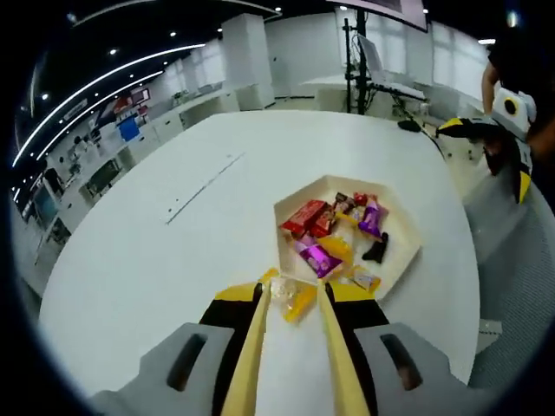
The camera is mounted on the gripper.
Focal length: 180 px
sensor-to-monitor stand seen at 362,66 distance	27.1 in
estimated depth of the round white table seen at 156,233	12.0 in
sensor-to-yellow wrapped sweet seen at 292,300 distance	7.2 in
estimated depth of the cream hexagonal tray seen at 408,259	7.3 in
measured depth of the spot at 335,253	8.6 in
depth to the spot at 210,79	150.3 in
real distance the monitor stand seen at 362,66 to the round white table seen at 156,233	42.6 in
lens-to-spot at 320,339 distance	6.3 in
